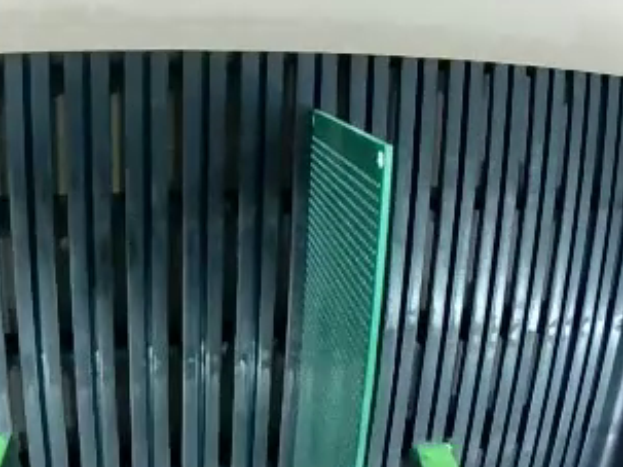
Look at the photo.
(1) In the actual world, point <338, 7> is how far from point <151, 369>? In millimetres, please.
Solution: 125 millimetres.
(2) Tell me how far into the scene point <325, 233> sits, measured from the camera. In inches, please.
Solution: 7.4 inches.
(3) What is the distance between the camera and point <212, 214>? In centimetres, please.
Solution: 20.3 centimetres.
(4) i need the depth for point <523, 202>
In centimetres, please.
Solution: 23.5 centimetres.
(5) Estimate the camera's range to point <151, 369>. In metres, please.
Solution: 0.210 metres.
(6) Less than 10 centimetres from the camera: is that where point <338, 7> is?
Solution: Nope.
